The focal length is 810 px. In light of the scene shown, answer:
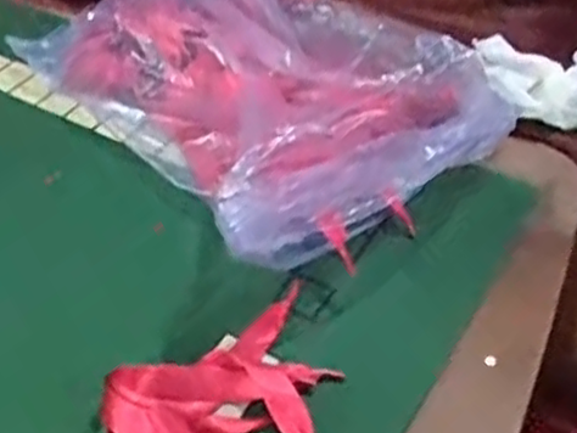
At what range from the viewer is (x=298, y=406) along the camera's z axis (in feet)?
1.52

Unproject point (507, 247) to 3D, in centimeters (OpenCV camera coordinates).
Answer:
(15.4, 2.2, 58.4)

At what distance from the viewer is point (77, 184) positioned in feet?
1.95

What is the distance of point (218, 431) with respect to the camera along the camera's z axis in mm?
456

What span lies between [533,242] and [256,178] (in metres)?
0.23

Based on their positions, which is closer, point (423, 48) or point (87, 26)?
point (423, 48)

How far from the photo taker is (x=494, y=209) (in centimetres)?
58.6

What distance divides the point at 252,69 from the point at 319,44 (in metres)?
0.07

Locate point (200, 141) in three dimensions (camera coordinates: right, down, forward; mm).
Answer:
(-65, -55, 590)

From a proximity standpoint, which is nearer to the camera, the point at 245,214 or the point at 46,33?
the point at 245,214

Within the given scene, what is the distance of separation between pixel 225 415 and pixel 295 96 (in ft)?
0.80

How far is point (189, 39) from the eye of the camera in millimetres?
659

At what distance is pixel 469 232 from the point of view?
59.0 cm

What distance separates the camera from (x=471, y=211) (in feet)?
1.93

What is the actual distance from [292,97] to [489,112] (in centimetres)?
14.6

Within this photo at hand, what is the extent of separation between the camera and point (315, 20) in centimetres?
65.4

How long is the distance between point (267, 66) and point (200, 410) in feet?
0.88

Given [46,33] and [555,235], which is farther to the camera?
[46,33]

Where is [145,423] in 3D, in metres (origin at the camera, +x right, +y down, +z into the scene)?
(-0.076, 0.110, 0.425)

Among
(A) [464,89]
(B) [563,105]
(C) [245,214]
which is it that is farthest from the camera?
(B) [563,105]

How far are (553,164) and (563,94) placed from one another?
85 mm

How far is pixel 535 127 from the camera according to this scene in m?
0.65

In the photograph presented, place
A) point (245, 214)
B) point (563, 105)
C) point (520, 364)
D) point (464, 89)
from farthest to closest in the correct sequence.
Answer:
point (563, 105) > point (464, 89) > point (520, 364) > point (245, 214)
